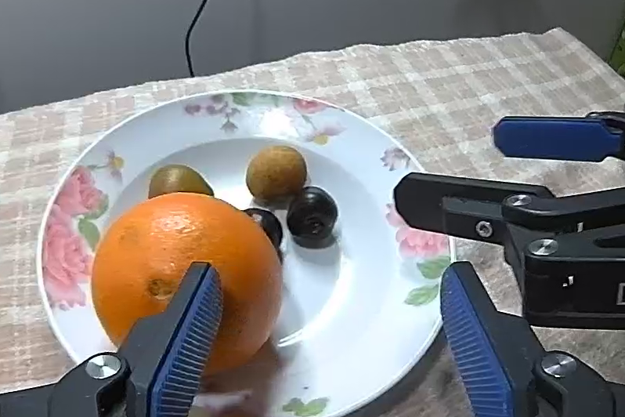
the dark wrinkled fruit at (312,212) z distance from camera:
21.5 centimeters
the dark wrinkled fruit at (312,212) grip opening:
2.2 centimeters
far object the floral plate vs the large orange:
The floral plate
